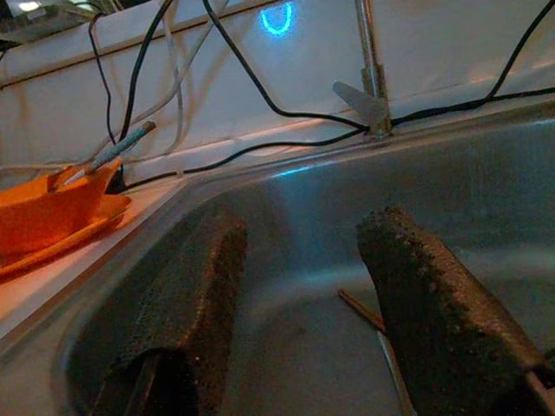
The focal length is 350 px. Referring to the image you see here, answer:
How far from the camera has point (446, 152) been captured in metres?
0.401

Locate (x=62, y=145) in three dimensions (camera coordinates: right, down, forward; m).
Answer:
(-0.340, -0.092, 0.552)

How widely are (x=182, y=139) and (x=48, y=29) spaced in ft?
0.725

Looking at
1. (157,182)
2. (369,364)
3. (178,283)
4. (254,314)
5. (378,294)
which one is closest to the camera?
(178,283)

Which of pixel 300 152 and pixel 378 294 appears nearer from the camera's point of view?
pixel 378 294

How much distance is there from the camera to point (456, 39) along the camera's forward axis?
442mm

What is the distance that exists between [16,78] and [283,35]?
400mm

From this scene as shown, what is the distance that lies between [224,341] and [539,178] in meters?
0.437

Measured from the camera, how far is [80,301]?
231 mm

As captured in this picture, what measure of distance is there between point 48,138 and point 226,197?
1.126 ft

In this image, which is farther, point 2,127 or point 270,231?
point 2,127

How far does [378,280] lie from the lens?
9.2cm

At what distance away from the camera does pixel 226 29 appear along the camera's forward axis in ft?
1.516

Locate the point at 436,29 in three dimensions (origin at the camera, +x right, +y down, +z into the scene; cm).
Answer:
(20.5, -22.2, 44.0)

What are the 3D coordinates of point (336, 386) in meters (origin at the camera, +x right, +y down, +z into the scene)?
(0.058, 0.177, 0.331)

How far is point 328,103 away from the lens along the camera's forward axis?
1.585 ft

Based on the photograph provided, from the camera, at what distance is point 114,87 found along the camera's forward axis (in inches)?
19.77

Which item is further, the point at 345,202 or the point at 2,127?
the point at 2,127

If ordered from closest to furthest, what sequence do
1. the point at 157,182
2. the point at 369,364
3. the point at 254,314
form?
the point at 369,364, the point at 254,314, the point at 157,182

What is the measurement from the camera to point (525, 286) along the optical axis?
386 mm

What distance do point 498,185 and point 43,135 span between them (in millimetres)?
651

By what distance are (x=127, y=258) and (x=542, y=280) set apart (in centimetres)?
43.3

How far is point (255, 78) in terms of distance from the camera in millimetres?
432
